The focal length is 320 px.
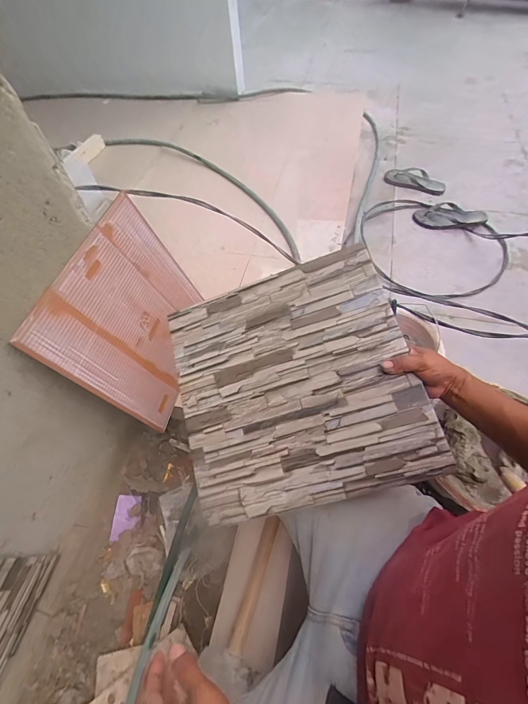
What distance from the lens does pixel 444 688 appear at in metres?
0.241

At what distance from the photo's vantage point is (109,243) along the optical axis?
644mm

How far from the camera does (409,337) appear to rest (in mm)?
886

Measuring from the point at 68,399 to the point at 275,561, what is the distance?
78.5 cm

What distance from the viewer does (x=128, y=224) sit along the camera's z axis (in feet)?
2.251

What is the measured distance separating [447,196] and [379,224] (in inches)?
17.94

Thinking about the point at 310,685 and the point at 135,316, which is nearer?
the point at 310,685

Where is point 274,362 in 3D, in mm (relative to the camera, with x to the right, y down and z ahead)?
(19, 18, 550)

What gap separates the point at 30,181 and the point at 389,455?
680 millimetres

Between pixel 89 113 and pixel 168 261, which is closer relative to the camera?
pixel 168 261

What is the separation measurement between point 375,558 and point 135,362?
1.890ft

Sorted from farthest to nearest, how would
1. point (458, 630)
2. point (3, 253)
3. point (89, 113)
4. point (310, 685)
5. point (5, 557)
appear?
point (89, 113)
point (5, 557)
point (3, 253)
point (310, 685)
point (458, 630)

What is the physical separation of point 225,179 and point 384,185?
0.720 metres

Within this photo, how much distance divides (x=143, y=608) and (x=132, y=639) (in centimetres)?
5.6

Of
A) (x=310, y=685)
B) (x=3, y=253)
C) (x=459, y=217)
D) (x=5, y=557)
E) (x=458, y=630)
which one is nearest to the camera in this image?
(x=458, y=630)

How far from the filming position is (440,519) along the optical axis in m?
0.454

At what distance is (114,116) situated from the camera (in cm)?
163.7

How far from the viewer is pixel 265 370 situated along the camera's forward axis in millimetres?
551

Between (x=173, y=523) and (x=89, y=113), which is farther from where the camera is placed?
(x=89, y=113)

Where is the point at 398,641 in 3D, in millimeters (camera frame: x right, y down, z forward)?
(129, 278, 304)

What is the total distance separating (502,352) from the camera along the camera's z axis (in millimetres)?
956

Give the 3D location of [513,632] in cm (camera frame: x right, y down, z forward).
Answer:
(16.5, 18.6, 21.0)

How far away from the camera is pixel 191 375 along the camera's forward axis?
23.03 inches
